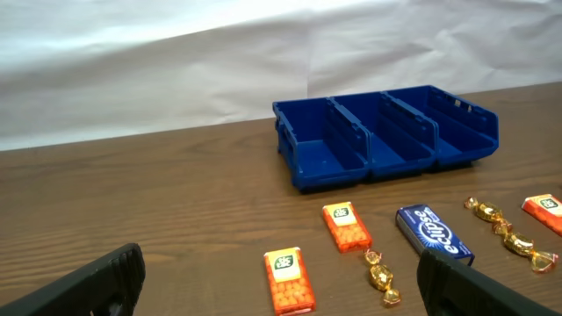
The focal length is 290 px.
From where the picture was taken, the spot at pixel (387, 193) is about 38.9 cm away.
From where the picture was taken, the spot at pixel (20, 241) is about 34.4 cm away.
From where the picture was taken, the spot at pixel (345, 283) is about 27.7 cm away.
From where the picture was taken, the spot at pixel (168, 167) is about 47.6 cm away.
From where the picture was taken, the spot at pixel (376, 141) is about 50.7 cm away.
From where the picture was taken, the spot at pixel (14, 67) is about 49.9 cm away.
